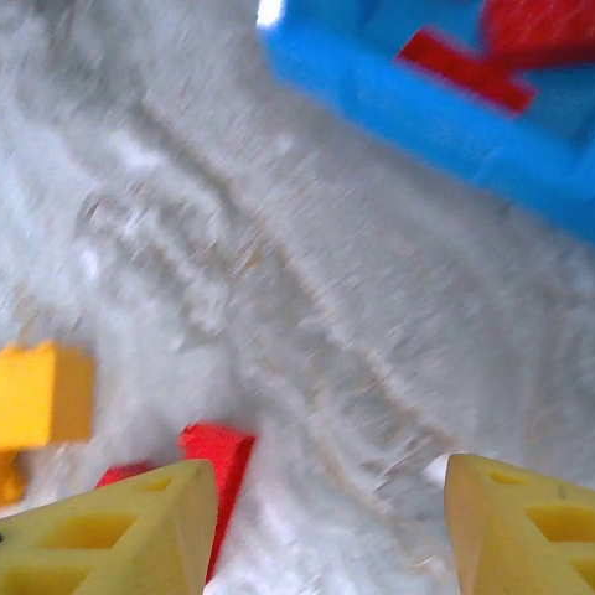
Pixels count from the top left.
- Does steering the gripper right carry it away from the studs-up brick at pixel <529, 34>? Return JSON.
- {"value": false}
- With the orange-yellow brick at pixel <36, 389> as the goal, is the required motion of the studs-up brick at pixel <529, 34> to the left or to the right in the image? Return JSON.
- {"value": "left"}
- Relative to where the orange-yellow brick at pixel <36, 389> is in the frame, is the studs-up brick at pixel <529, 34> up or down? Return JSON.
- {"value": "up"}
